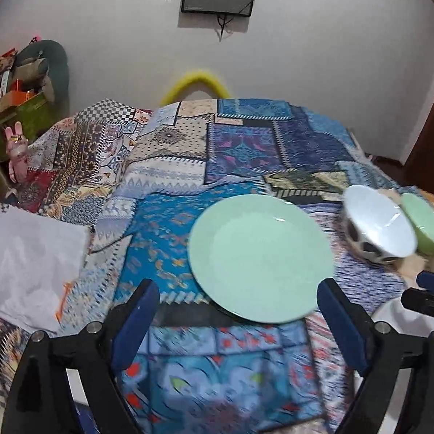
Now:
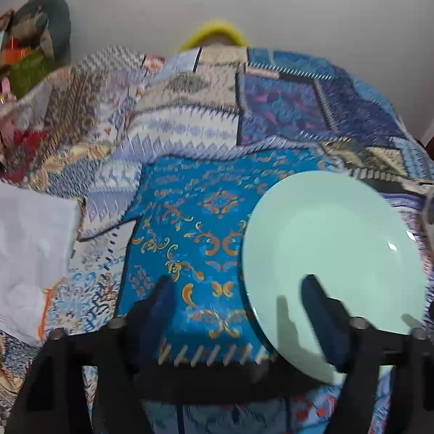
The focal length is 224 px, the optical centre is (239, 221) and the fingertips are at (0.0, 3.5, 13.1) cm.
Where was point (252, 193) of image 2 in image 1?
[202, 212]
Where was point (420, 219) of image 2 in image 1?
[338, 220]
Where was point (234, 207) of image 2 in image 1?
[189, 221]
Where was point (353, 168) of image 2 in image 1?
[277, 190]
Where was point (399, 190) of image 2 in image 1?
[319, 201]
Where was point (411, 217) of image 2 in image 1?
[328, 219]
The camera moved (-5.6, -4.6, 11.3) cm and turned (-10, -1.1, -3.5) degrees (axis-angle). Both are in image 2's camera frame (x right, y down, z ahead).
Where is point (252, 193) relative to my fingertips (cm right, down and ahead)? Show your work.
In image 1: (202, 212)
Lens distortion: small
Corrected for the turn = (202, 212) rotated by (10, 1.1, 3.5) degrees = (207, 170)
Parallax in x = 207 − 252 = -45 px
Pixels from centre = 207 − 239 = -32 px
Depth = (focal length × move right − pixels from centre × move ahead) / parallax = (224 × (-5.6) − (-32) × 11.3) / (-45) = (-1254.4 − (-361.6)) / (-45) = -892.8 / (-45) = 19.8 cm
Right of the camera = (x − centre x) × depth / focal length = (252 − 239) × 19.8 / 224 = 1.1 cm
Down from the camera = (y − centre y) × depth / focal length = (193 − 221) × 19.8 / 224 = -2.5 cm
From the fingertips = (right, down, depth) − fingertips = (1.1, -2.5, 19.8) − (0.0, 3.5, 13.1) = (1.1, -6.0, 6.7) cm
Between the fingers? no
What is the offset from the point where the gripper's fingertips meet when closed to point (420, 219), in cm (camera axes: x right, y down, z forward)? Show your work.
In image 1: (338, 220)
Lens distortion: too large to triangulate
Estimated depth ≈ 20.4 cm
Right of the camera ≈ 21.9 cm
Down from the camera ≈ -0.2 cm
From the fingertips = (right, down, depth) − fingertips = (21.9, -0.2, 20.4) − (0.0, 3.5, 13.1) = (21.9, -3.7, 7.3) cm
Between the fingers? no
